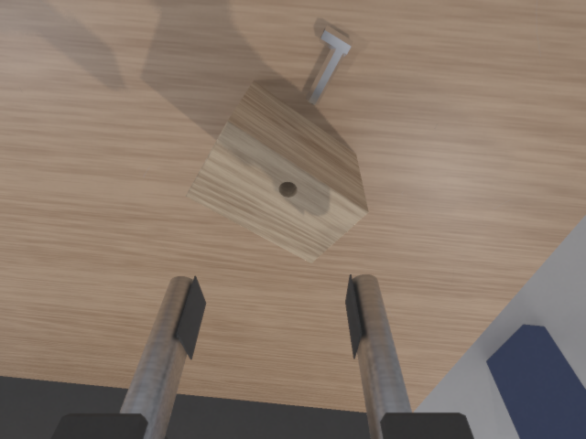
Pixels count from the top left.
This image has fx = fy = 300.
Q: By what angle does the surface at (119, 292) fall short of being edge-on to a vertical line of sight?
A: 90°
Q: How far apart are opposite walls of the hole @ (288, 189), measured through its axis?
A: 0.8 centimetres
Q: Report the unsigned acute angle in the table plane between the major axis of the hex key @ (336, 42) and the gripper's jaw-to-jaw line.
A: 62°
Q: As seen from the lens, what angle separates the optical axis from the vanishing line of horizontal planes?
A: 51°
